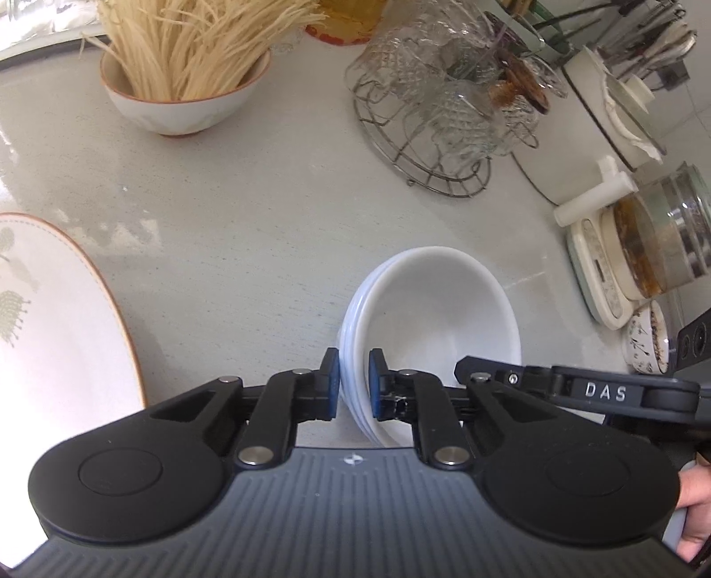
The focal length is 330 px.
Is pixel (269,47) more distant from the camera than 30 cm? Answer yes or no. no
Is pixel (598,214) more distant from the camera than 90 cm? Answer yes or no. no
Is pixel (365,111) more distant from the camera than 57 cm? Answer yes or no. no
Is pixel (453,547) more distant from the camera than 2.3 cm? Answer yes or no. yes
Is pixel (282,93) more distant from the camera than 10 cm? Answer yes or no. yes
